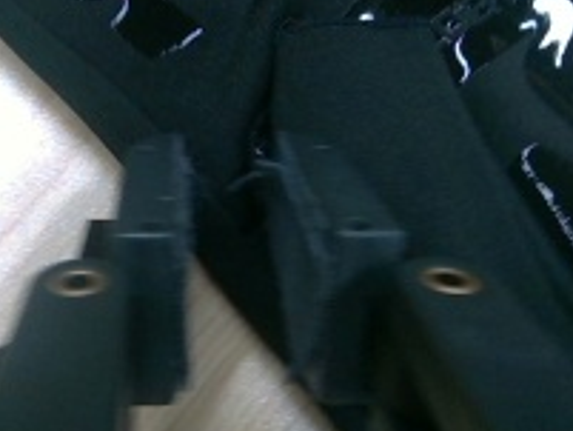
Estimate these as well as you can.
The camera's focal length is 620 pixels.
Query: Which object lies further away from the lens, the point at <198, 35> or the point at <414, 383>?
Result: Farther: the point at <198, 35>
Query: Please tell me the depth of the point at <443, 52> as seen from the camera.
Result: The depth is 12.4 centimetres.
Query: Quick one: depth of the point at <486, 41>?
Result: I'd say 12.7 centimetres.
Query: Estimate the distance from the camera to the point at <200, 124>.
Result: Its depth is about 10.5 centimetres.
